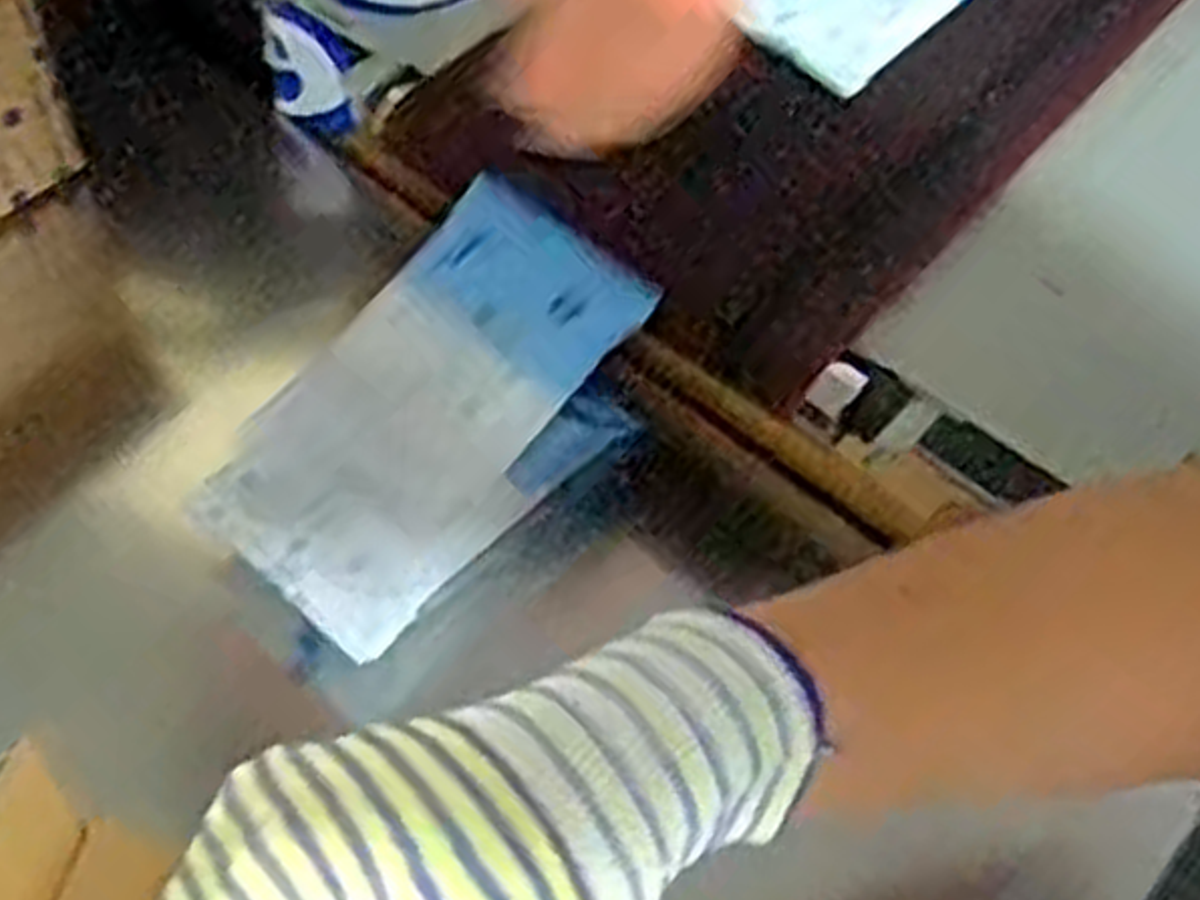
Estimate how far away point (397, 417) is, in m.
0.538
